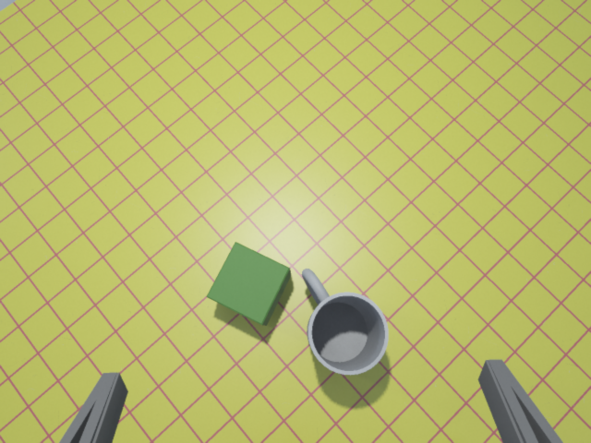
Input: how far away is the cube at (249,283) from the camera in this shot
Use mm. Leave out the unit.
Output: 424
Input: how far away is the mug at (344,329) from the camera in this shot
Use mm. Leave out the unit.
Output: 468
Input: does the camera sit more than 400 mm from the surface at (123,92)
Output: Yes.
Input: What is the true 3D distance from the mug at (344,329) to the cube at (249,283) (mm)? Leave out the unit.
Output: 121
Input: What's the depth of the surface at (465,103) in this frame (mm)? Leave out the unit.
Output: 535
